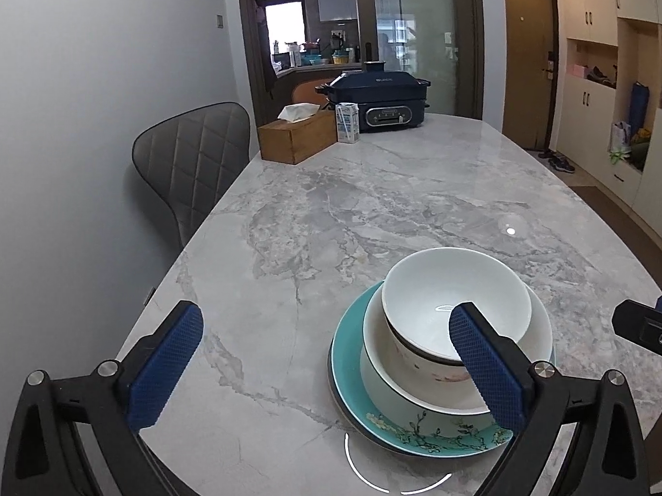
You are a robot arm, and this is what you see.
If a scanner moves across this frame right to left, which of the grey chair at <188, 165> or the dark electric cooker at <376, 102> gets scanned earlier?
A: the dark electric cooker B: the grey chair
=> A: the dark electric cooker
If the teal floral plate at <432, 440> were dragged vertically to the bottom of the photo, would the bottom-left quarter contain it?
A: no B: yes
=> A: no
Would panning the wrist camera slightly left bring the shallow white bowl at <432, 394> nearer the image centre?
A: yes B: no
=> B: no
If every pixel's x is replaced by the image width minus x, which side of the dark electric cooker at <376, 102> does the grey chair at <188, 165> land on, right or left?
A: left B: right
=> B: right
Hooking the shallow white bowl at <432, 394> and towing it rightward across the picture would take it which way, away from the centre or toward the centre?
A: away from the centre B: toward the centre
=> A: away from the centre
